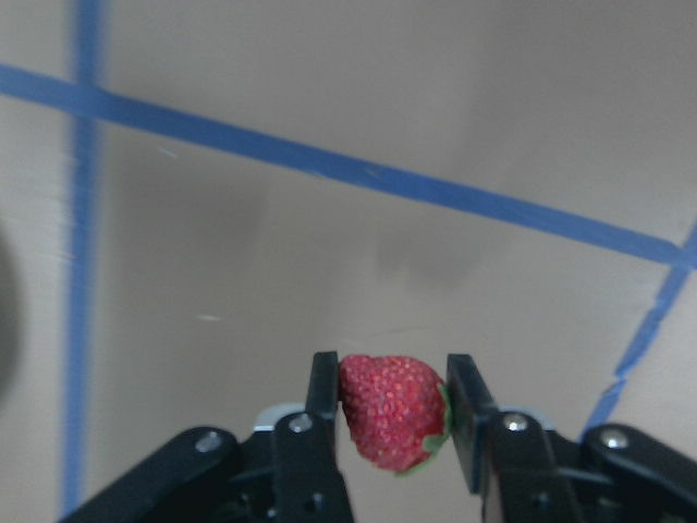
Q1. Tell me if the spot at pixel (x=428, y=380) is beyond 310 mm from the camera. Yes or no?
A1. No

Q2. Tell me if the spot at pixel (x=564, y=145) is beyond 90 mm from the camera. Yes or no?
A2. Yes

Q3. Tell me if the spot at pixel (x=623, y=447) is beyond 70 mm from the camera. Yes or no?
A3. Yes

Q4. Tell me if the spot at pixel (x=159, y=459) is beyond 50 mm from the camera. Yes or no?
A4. Yes

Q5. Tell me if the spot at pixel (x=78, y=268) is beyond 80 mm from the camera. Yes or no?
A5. Yes

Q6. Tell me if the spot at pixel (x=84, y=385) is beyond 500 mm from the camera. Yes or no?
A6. No

